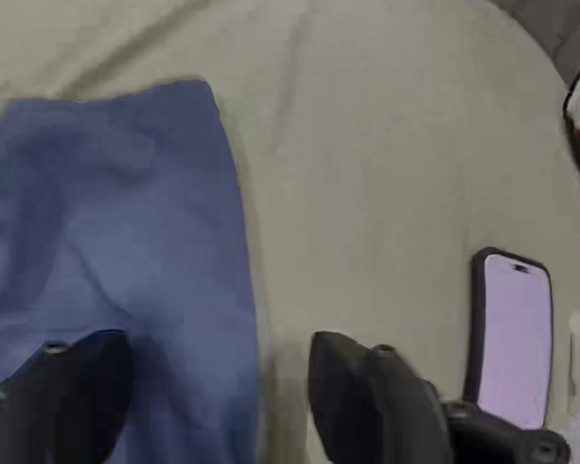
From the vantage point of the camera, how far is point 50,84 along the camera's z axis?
15.0cm

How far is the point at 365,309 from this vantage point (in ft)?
0.470

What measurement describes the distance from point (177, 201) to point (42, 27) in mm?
239

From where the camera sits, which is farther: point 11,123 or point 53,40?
point 53,40

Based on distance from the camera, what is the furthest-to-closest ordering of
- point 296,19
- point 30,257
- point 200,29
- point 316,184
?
point 296,19 → point 200,29 → point 316,184 → point 30,257

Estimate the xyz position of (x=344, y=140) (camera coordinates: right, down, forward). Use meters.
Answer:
(0.035, -0.054, 0.183)

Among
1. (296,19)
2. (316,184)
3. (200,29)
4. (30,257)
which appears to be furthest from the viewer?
(296,19)

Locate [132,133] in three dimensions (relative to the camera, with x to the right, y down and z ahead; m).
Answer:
(-0.085, -0.054, 0.147)

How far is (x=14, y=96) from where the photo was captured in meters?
0.139

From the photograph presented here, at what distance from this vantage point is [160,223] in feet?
0.440

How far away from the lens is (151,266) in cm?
12.5

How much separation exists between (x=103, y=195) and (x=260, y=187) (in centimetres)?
8.0

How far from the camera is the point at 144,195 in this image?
0.138 m

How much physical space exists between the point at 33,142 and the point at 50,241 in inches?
2.53

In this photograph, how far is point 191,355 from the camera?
117 millimetres

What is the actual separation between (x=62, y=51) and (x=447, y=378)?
1.101 ft

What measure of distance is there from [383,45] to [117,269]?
0.285 m

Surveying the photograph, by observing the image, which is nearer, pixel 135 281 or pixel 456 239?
pixel 135 281

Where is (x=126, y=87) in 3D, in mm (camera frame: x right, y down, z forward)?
(-101, -93, 163)

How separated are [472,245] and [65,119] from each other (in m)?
0.256

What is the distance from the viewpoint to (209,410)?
4.37 inches

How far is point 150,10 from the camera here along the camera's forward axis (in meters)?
0.207

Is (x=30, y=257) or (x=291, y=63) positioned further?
(x=291, y=63)
